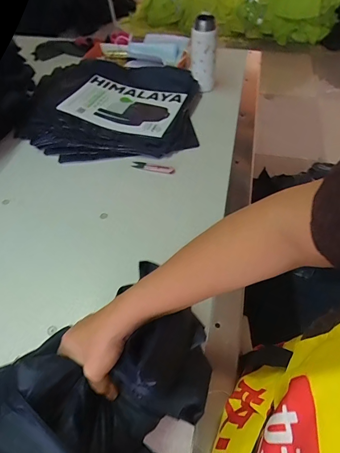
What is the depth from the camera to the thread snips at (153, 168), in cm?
74.0
